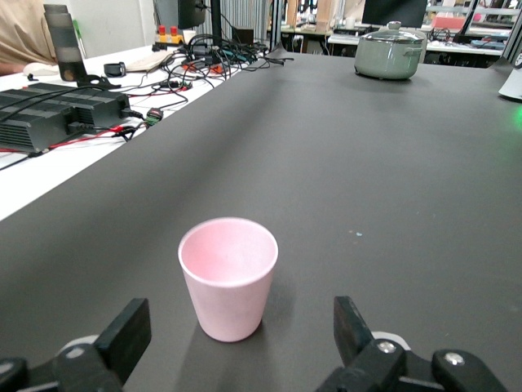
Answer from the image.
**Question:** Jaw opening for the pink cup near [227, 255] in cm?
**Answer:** roughly 6.5 cm

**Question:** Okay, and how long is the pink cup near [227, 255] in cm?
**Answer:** roughly 10.0 cm

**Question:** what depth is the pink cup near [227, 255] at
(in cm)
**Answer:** roughly 28.3 cm

